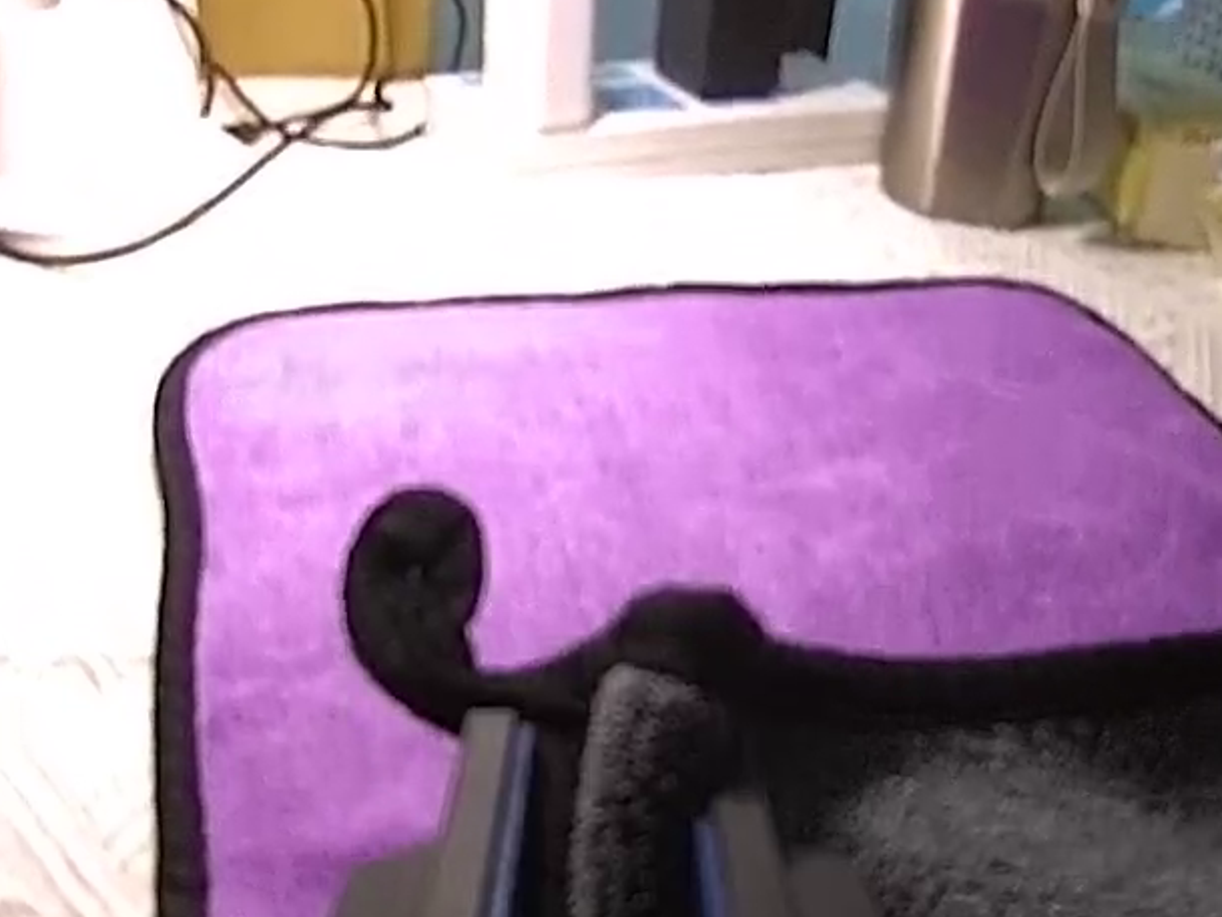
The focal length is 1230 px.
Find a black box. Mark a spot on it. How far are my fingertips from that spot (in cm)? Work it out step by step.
Where the fingertips would meet: at (590, 774), depth ~ 13.1 cm
Black box: at (731, 11), depth ~ 45.2 cm
Forward = object depth - fingertip depth = 45.2 - 13.1 = 32.1 cm
Right of the fingertips ~ 5.4 cm
Down from the fingertips ~ -20.5 cm
Straight-line distance = sqrt(forward**2 + right**2 + down**2) = sqrt(32.1**2 + 5.4**2 + (-20.5)**2) = 38.5 cm
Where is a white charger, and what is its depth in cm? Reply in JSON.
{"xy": [540, 31], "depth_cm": 41.2}
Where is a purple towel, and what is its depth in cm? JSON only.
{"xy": [727, 462], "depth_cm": 30.6}
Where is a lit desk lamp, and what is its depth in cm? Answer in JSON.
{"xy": [45, 101], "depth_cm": 38.1}
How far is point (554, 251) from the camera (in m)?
0.397
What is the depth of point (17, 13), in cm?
37.1
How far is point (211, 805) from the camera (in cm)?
20.4
